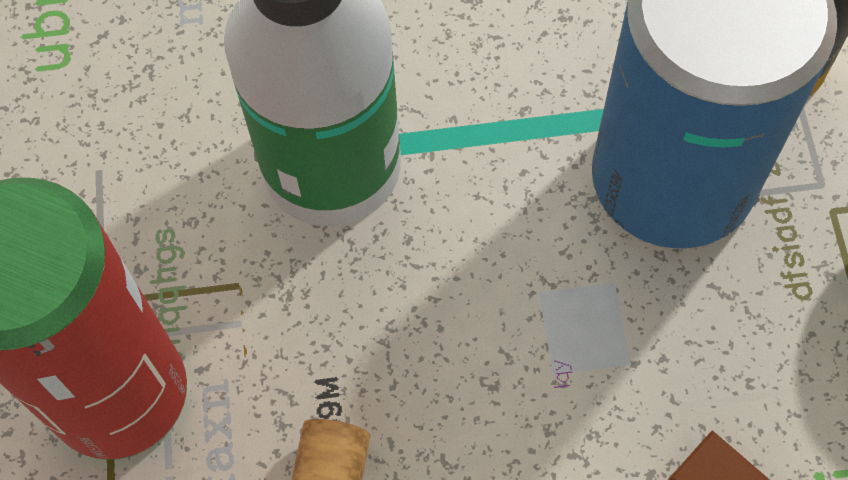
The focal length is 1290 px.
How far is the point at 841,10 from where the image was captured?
46.8 centimetres

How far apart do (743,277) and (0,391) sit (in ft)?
0.94

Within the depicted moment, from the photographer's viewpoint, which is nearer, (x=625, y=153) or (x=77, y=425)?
(x=77, y=425)

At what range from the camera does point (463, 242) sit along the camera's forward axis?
508 mm

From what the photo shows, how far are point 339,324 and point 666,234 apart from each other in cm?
12.9

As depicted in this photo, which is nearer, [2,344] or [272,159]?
[2,344]

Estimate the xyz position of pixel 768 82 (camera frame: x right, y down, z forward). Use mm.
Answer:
(105, -48, 395)

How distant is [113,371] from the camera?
0.40 m

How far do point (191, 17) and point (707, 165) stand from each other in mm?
238

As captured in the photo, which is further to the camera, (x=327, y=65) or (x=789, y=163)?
(x=789, y=163)

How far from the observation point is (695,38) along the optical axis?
0.40 meters

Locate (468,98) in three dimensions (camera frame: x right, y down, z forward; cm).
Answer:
(1.8, -5.9, 53.4)

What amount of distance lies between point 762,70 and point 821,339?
0.14 meters

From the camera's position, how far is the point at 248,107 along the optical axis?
44.3 centimetres

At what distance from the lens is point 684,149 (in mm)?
429

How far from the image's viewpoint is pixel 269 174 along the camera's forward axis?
48.9 cm

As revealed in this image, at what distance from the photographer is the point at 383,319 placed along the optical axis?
49.6 centimetres
